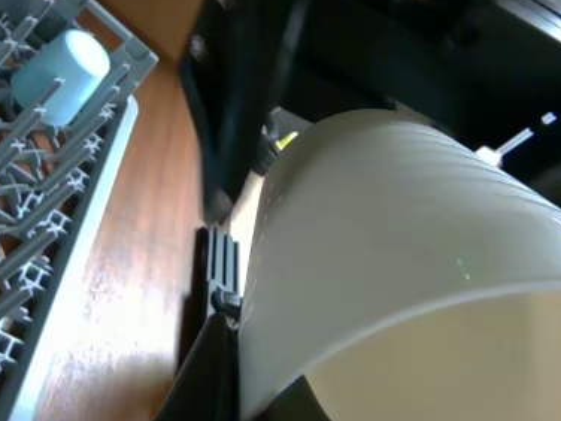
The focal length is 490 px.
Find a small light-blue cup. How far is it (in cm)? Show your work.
Pixel: (58, 70)
Opposite edges: (39, 53), (86, 100)
Apparent span = √((86 - 39)² + (100 - 53)²) = 66 px
Real span ≈ 6.6 cm
Depth = focal length · real span / apparent span = 490 · 6.6 / 66 = 49.0 cm
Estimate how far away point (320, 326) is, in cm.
6.7
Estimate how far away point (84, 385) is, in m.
0.42
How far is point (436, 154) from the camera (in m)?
0.10
